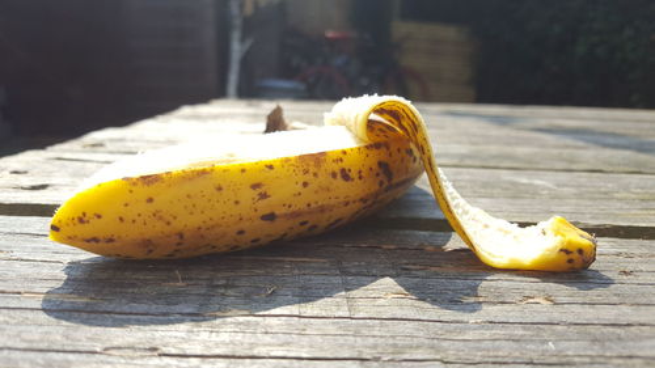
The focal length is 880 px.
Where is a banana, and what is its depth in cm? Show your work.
Location: (294, 194)
Opposite edges: (66, 202), (592, 237)
Span in pixels = √((592 − 66)² + (237 − 202)²) = 527 px
Real span ≈ 22.0 cm
Depth = focal length × real span ÷ span in pixels = 880 × 22.0 ÷ 527 = 36.7 cm
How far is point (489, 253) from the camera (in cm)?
37.0
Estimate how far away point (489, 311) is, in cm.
32.8
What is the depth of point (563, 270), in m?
0.364
